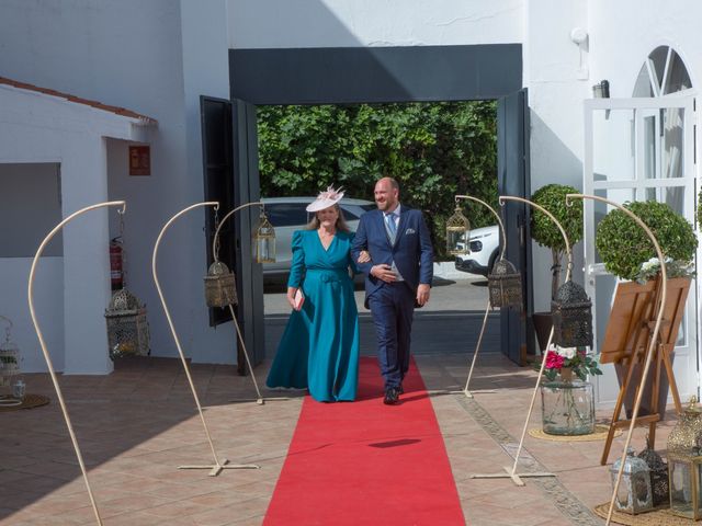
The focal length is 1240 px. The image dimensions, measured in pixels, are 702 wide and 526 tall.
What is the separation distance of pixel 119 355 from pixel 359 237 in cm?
301

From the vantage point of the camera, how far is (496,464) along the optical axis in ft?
25.0

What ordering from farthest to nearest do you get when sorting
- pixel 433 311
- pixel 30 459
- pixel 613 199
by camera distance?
pixel 433 311 > pixel 613 199 > pixel 30 459

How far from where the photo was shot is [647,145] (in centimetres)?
988

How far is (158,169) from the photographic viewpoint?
12680mm

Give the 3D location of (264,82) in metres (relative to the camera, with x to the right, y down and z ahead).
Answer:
(-0.85, -1.77, 12.19)

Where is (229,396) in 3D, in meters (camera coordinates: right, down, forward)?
(-1.03, 1.13, 10.55)

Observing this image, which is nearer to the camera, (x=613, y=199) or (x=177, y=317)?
(x=613, y=199)

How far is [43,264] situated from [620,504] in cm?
706

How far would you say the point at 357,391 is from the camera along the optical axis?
1020 cm

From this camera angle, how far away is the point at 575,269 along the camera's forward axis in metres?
12.5

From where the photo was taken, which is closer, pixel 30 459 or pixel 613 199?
pixel 30 459

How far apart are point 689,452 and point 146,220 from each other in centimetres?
779

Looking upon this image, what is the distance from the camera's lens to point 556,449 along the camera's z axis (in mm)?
7977

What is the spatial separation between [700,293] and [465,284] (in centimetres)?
1183

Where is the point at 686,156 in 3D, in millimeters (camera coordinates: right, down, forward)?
(2484, -793, 9188)

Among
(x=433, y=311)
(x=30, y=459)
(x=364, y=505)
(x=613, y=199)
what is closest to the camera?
(x=364, y=505)

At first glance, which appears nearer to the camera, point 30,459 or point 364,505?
point 364,505

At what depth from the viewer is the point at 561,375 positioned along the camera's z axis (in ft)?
27.6

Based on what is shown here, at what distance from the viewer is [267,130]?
2038cm

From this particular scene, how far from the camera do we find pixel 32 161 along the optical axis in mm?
11531

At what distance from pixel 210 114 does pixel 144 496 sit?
17.6 feet

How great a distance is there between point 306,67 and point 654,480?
6.90 m
